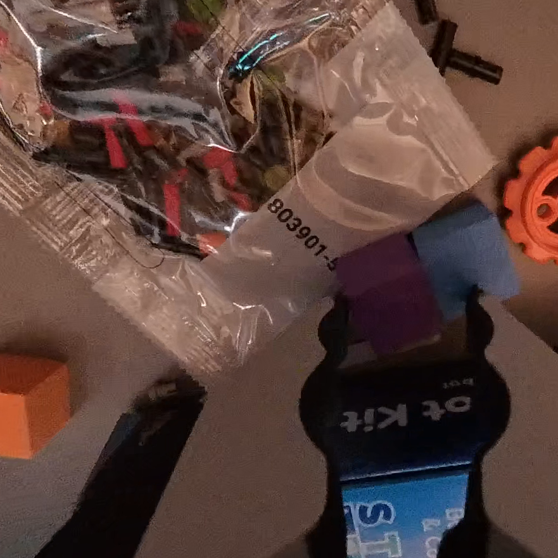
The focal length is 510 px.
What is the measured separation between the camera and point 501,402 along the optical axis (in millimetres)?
88

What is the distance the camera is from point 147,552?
6.9 cm

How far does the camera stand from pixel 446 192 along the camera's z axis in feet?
0.52

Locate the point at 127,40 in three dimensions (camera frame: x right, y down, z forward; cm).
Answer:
(-3.7, -6.2, 16.1)

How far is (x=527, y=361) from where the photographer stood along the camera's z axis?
93 millimetres

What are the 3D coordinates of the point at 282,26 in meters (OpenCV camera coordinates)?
(0.004, -0.066, 0.151)

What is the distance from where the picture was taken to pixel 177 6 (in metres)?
0.15

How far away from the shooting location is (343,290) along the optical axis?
15.3 cm

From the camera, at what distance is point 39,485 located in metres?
0.23

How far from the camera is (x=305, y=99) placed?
0.517 feet

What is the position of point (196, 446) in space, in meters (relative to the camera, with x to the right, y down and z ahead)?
(-0.013, 0.028, 0.086)

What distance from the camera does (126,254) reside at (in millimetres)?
186
